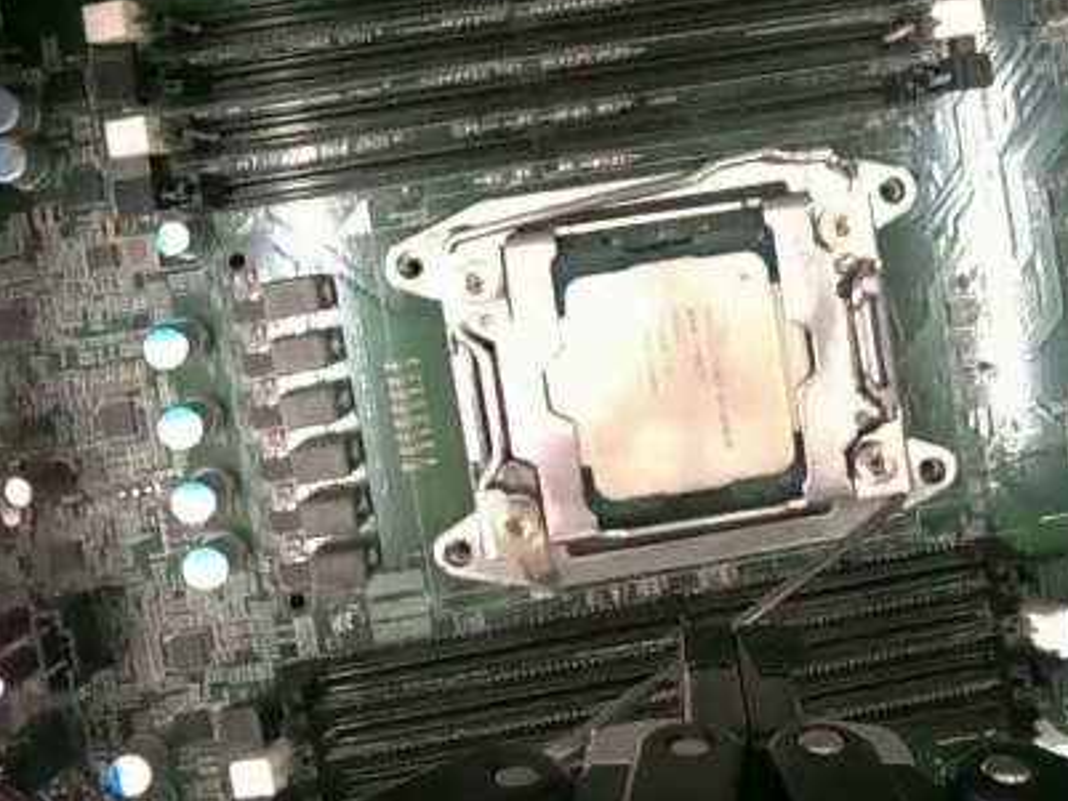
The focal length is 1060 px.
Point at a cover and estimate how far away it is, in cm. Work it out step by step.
Pixel: (850, 339)
Edges: (460, 406), (888, 331)
Apparent size = √((888 - 460)² + (406 - 331)²) = 435 px
True size ≈ 8.3 cm
Depth = focal length · true size / apparent size = 1060 · 8.3 / 435 = 20.2 cm
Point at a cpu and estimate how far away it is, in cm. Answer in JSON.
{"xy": [675, 384], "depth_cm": 19.9}
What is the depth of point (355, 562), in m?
0.197
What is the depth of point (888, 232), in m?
0.209
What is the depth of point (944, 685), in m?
0.208
